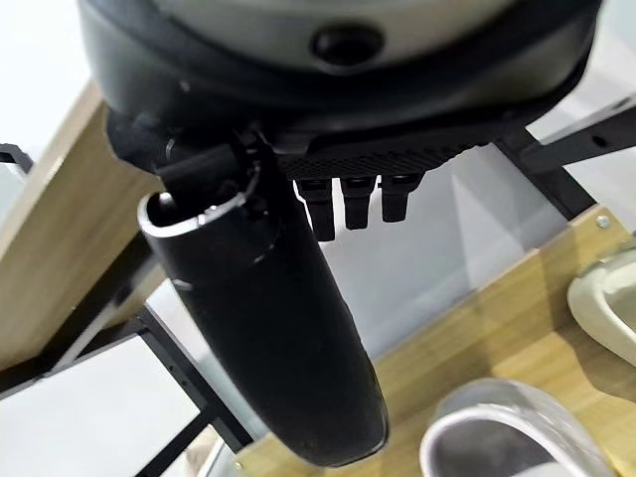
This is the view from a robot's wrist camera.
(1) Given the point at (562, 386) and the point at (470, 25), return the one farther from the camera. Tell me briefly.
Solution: Looks like the point at (562, 386).
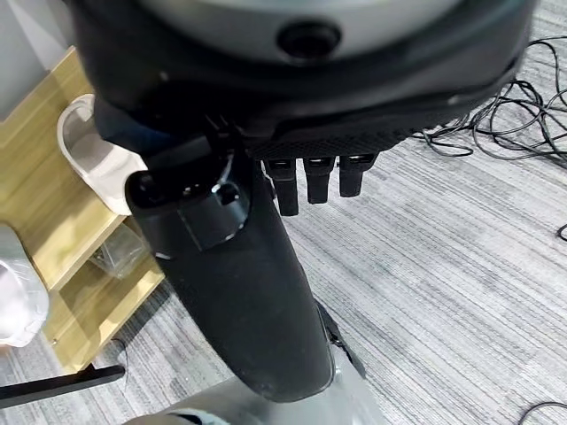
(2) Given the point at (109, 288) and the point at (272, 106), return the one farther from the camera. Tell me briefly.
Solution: Looks like the point at (109, 288).
